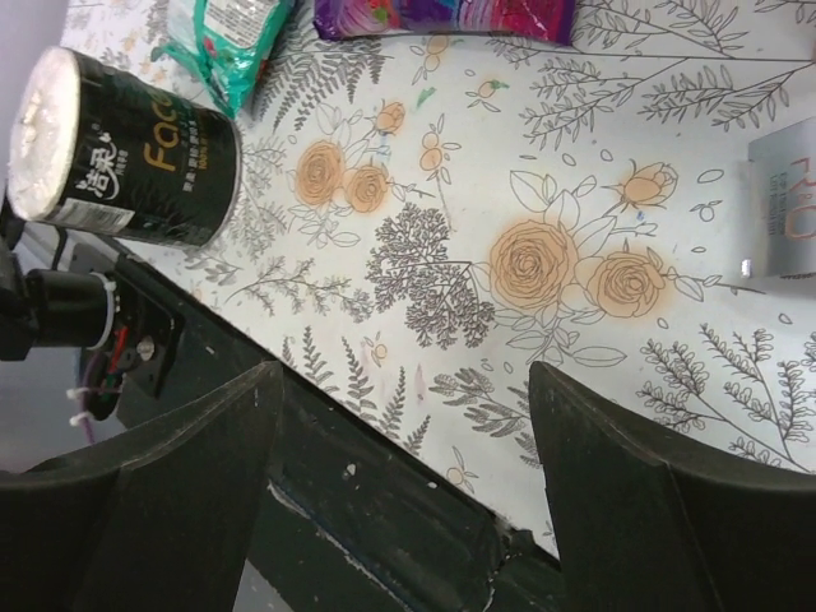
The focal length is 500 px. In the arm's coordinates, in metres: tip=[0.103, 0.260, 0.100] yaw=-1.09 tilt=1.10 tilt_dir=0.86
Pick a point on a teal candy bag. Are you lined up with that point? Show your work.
Teal candy bag: pixel (222, 38)
Spot straight below the gripper: (522, 372)
Gap right in the image ≈ -0.182 m
Gap up in the image ≈ 0.209 m
Image right, in the arm's axes = (cos(yaw), sin(yaw)) = (cos(-1.09), sin(-1.09)) = (0.462, -0.887)
Image up, in the arm's axes = (-sin(yaw), cos(yaw)) = (0.887, 0.462)
Move = gap right × image right + gap up × image up = -0.182 × (0.462, -0.887) + 0.209 × (0.887, 0.462) = (0.101, 0.258) m
Goal = tip + move = (0.103, 0.260) + (0.101, 0.258) = (0.204, 0.518) m
Distance to move = √(0.101² + 0.258²) = 0.277 m
Lined up (within 0.02 m)? 0.277 ≥ 0.02, so no
